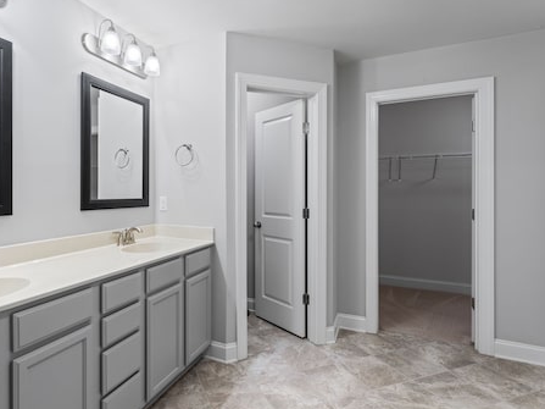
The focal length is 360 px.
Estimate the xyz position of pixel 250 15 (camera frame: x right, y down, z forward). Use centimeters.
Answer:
(-15, -122, 229)

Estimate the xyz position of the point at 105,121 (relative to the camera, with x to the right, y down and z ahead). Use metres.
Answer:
(-1.10, -0.55, 2.22)

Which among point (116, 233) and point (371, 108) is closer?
point (116, 233)

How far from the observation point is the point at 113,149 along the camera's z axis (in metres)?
2.31

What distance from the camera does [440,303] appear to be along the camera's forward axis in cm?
417

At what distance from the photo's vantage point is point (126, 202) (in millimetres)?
2411

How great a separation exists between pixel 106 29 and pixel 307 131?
165 cm

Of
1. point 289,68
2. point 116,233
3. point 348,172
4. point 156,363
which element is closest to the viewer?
point 156,363

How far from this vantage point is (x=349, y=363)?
266 cm

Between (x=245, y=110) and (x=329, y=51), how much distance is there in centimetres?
90

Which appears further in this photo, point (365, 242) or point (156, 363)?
point (365, 242)

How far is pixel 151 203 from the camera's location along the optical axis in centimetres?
270

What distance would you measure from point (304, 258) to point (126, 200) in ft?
4.91

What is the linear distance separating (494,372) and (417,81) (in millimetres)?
2203

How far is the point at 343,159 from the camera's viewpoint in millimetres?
3272

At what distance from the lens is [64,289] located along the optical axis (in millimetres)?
1311

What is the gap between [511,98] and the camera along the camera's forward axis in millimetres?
2840

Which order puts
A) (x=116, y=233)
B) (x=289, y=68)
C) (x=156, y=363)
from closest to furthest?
(x=156, y=363) < (x=116, y=233) < (x=289, y=68)

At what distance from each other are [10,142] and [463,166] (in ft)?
14.9

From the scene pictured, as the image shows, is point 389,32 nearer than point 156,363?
No

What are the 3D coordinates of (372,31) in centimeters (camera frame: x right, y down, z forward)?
(70, -124, 263)

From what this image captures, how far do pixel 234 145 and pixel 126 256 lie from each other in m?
1.11

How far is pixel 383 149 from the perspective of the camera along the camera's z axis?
15.8 ft
